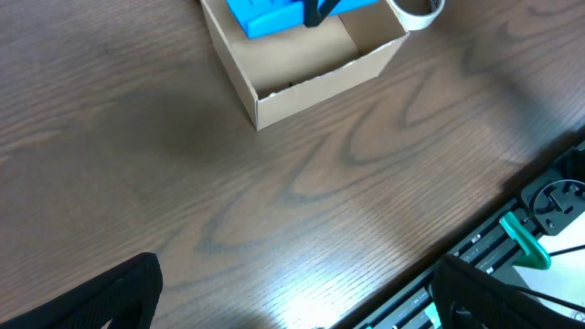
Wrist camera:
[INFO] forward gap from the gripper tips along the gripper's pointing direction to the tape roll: 40.7 cm.
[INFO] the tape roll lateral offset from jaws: 17.4 cm right.
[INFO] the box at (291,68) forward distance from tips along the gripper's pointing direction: 35.8 cm.
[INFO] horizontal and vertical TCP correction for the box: 0.7 cm left and 1.2 cm up.
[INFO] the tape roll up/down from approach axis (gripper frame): 7.0 cm up.
